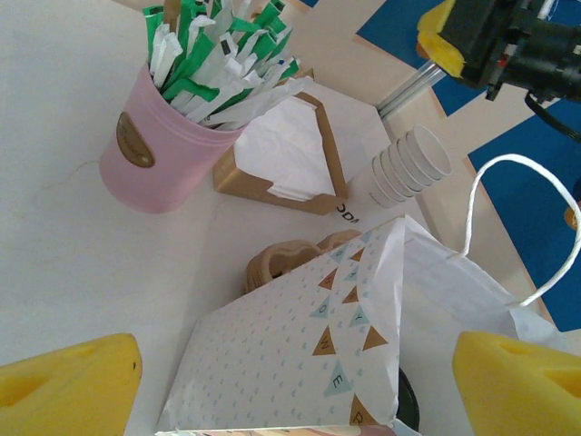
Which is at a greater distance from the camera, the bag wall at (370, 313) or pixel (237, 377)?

Pixel (237, 377)

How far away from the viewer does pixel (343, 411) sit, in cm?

About 15.4 cm

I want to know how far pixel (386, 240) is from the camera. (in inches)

About 7.9 in

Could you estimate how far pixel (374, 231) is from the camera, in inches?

About 8.6 in

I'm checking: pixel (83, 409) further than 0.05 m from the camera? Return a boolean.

True

